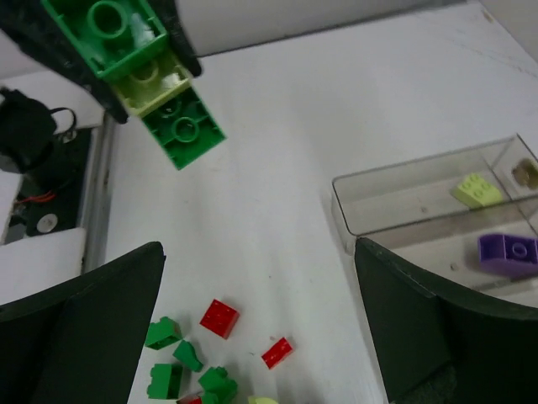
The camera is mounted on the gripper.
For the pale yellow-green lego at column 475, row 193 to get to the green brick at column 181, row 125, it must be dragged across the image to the left.
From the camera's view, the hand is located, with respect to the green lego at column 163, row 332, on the right.
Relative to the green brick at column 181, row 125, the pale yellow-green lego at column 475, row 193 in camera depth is farther.
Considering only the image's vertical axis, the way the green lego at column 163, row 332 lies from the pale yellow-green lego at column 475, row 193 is down.
